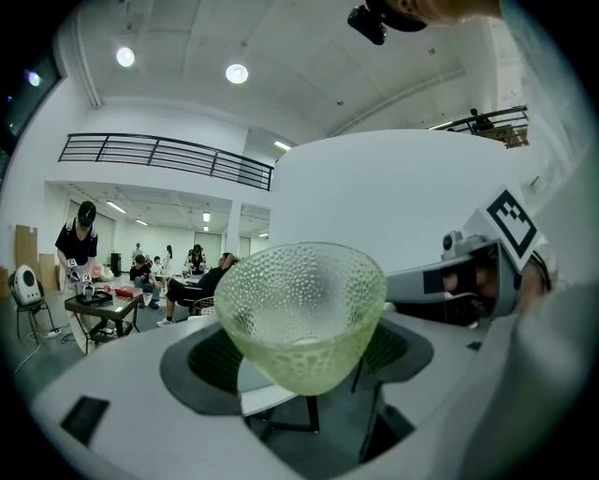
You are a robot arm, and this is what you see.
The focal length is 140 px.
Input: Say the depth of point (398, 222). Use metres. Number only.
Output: 1.217
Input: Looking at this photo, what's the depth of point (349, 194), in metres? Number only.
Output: 1.695
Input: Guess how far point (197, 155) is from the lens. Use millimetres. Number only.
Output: 2616
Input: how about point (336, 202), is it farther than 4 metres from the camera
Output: no
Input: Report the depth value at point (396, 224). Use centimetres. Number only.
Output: 122.8
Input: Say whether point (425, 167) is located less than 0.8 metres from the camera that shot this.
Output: no
